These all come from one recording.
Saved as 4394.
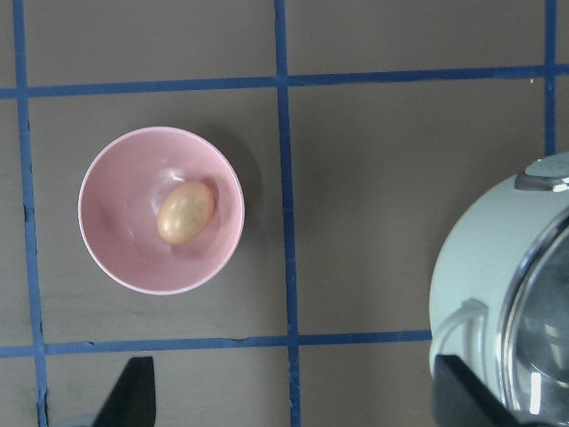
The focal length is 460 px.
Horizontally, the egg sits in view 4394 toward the left.
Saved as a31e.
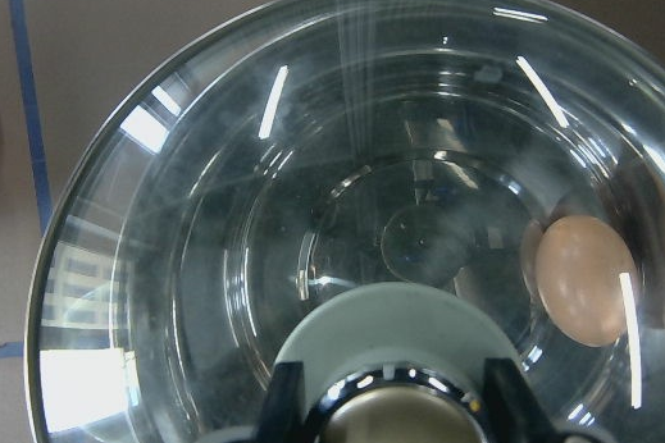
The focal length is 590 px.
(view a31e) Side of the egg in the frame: right.
